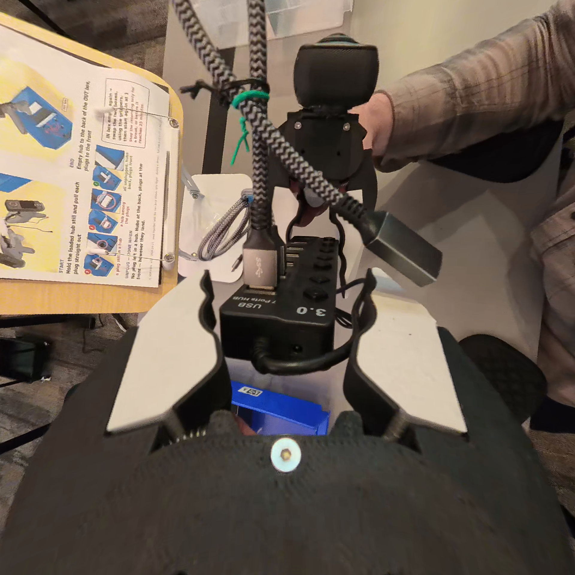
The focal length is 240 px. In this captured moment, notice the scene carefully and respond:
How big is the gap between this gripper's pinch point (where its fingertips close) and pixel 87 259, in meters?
0.304

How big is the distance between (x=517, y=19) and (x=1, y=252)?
0.779 m

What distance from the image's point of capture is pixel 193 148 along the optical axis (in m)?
0.541

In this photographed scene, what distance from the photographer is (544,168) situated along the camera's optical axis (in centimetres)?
36.0

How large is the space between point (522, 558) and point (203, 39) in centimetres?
16.1

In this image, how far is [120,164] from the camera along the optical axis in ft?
1.054

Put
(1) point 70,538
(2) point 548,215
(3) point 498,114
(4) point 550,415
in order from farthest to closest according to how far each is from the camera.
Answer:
(4) point 550,415 > (2) point 548,215 > (3) point 498,114 > (1) point 70,538

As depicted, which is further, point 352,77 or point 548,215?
point 548,215

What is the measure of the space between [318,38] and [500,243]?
50.1 centimetres

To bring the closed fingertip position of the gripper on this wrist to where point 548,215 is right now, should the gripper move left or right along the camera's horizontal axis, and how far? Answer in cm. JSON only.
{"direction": "right", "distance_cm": 33.7}

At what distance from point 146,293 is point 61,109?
0.799 ft

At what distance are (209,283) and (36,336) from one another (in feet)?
8.053

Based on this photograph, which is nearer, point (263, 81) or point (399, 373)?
point (399, 373)

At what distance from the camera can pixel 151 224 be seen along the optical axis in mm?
333

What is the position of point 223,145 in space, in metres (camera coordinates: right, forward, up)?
(-0.137, 0.519, 0.304)

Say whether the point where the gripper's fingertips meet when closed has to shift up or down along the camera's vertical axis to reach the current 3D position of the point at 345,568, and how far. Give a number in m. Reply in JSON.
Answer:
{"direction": "down", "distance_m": 0.053}

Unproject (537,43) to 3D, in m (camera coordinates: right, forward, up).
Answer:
(0.272, 0.262, 0.265)

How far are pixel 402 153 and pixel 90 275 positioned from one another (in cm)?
42.2

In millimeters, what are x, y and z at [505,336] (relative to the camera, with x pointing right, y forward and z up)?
(334, 370, -75)

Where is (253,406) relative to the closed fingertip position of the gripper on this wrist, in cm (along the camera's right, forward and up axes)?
(-5.4, 23.7, -19.8)

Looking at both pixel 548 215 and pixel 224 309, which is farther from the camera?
pixel 548 215

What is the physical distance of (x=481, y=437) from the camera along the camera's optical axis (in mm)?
55

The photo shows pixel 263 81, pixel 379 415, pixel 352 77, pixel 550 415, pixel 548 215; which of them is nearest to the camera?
pixel 379 415

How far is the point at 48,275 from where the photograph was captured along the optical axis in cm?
28.8

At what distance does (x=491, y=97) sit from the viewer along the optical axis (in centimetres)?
27.8

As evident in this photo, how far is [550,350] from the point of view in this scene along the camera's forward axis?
37.9 centimetres

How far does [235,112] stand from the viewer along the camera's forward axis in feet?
1.681
